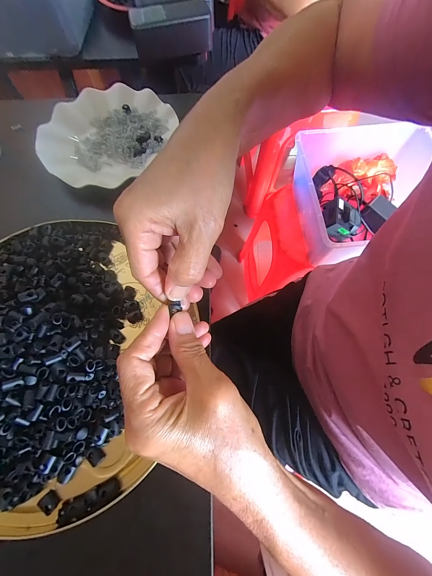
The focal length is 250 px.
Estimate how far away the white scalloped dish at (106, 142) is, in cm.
35.8
